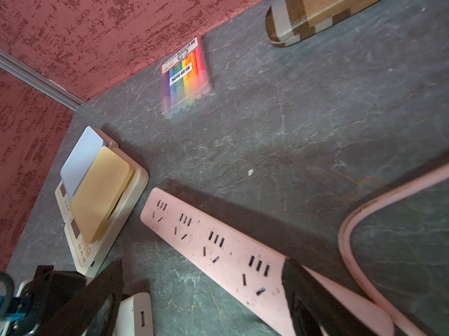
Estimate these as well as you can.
The Euclidean distance from the gripper fingertips to the pink power strip at x=238, y=261 is seven centimetres.
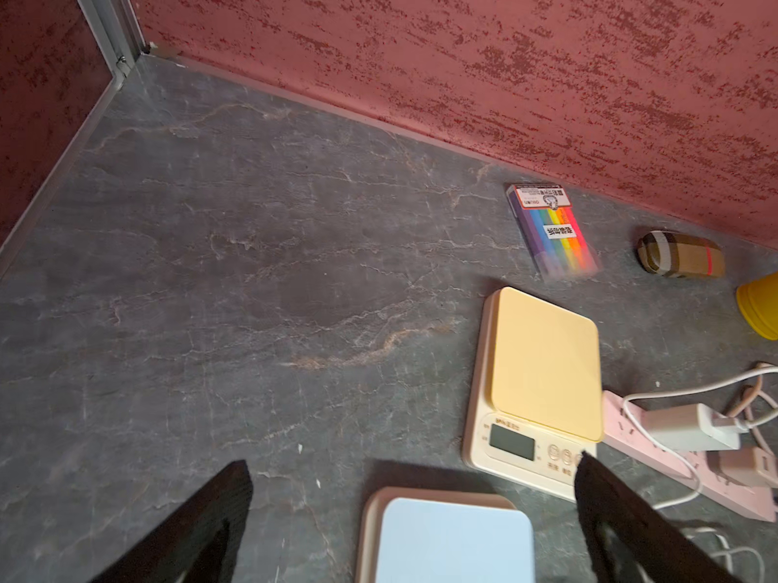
The Euclidean distance from the gripper fingertips to the plug at x=685, y=430 is thirty-four centimetres.
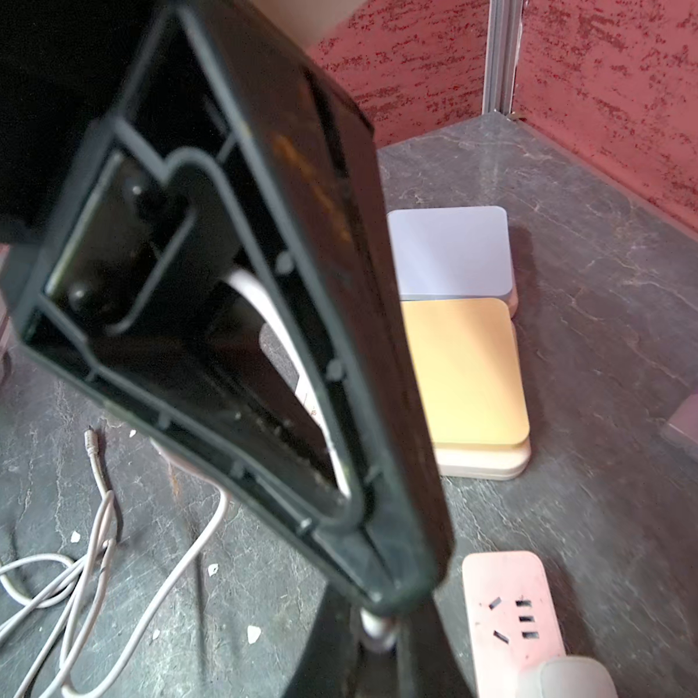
The Euclidean distance from the gripper fingertips to the pink power strip at x=509, y=606 is fifteen centimetres.
